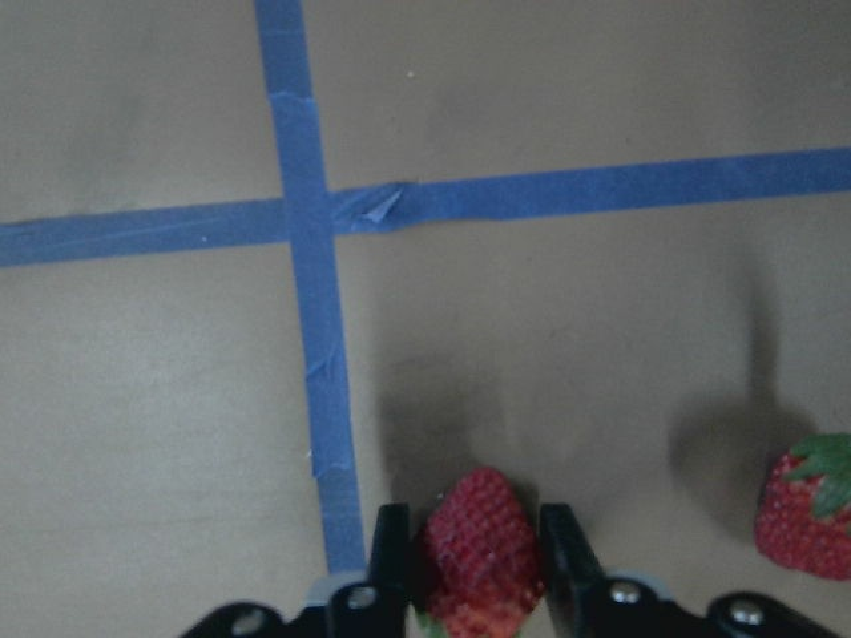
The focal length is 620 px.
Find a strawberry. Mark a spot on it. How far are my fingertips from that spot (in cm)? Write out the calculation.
Where the fingertips would meet: at (474, 543), depth ≈ 16.0 cm
Strawberry: at (802, 531), depth ≈ 13.8 cm
Ahead = object depth − fingertip depth = 13.8 − 16.0 = -2.2 cm
Right of the fingertips ≈ 7.2 cm
Down from the fingertips ≈ -1.1 cm
Total distance = √(ahead² + right² + down²) = √((-2.2)² + 7.2² + (-1.1)²) = 7.6 cm
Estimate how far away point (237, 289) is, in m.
0.144
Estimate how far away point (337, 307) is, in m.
0.146
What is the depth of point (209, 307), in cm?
14.5
